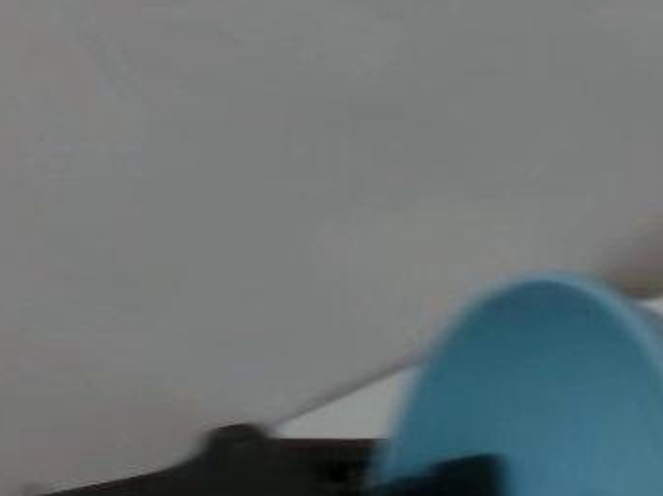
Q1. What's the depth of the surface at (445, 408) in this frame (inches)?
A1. Approximately 13.5 inches.

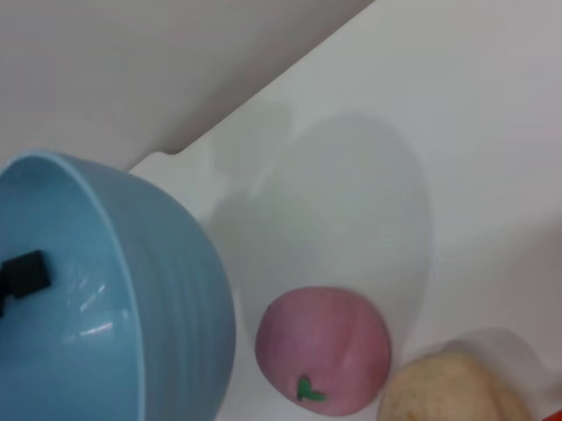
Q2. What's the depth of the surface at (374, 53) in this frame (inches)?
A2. Approximately 12.4 inches.

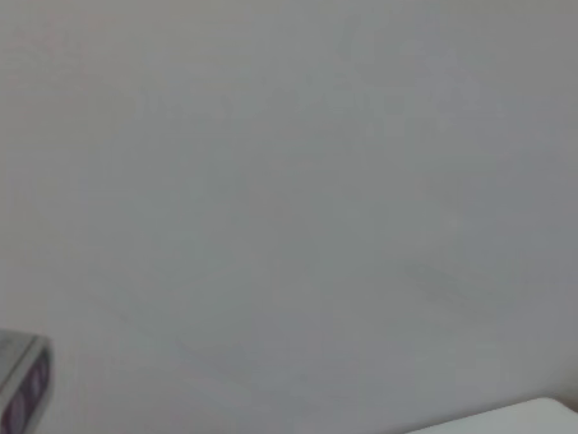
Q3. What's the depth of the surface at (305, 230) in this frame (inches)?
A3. Approximately 19.5 inches.

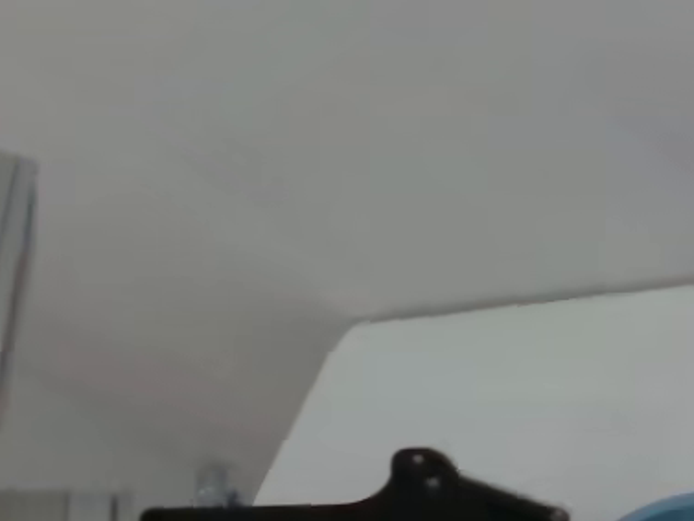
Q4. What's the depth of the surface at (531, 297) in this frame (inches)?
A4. Approximately 26.2 inches.

